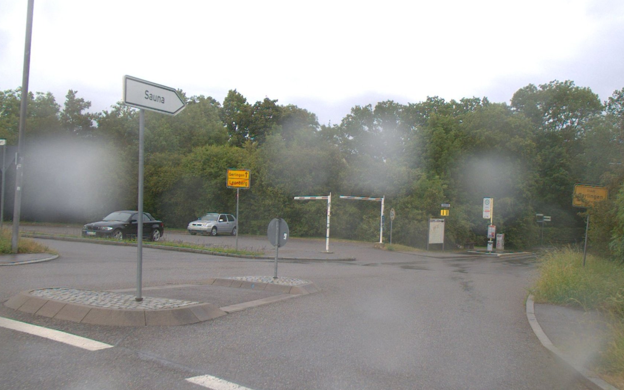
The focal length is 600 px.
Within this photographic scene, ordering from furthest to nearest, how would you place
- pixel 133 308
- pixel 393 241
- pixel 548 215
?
pixel 548 215, pixel 393 241, pixel 133 308

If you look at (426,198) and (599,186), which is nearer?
(599,186)

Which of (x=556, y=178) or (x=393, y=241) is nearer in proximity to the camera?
(x=393, y=241)

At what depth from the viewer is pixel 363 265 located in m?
19.9

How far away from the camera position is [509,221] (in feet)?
190

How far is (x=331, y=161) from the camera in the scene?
4192 cm

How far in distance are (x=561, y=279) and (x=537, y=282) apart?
0.52 metres

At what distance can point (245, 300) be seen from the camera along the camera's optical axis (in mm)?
9162

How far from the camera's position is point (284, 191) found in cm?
4180

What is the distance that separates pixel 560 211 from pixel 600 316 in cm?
7181

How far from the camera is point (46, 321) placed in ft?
22.1

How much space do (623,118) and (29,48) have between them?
54.0ft

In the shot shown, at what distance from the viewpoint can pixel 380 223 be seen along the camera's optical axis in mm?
38625

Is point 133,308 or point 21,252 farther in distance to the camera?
point 21,252

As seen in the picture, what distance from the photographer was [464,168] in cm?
6707

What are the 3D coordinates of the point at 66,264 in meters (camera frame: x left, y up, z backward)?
(5.59, -1.51, -13.75)

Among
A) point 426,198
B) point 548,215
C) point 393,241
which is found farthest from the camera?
point 548,215

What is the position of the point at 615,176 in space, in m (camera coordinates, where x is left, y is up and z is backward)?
(-8.63, 0.50, -16.78)

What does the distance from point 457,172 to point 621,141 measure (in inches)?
1676

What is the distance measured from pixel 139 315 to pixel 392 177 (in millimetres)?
34608

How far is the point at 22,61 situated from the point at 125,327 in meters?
10.9

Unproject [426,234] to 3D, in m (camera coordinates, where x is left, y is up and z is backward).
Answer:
(-7.53, -2.47, -39.12)

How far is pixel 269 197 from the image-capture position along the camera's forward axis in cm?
4099
